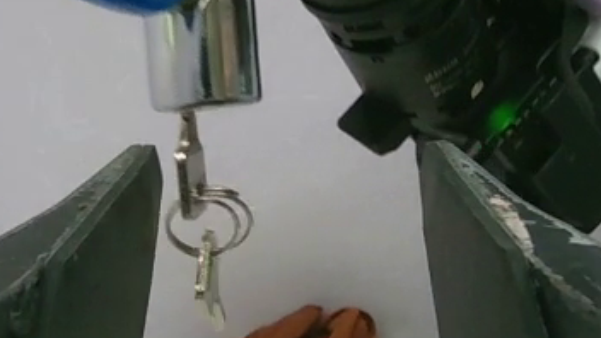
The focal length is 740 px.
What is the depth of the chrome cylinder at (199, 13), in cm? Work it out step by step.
Actual size ≈ 2.3 cm
Edge pixels: (149, 18), (253, 9)
Apparent size = √((253 - 149)² + (18 - 9)²) = 104 px
Depth = focal length × actual size / apparent size = 740 × 2.3 / 104 = 16.4 cm
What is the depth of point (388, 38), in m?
0.253
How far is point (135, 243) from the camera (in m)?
0.120
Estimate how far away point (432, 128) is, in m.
0.289
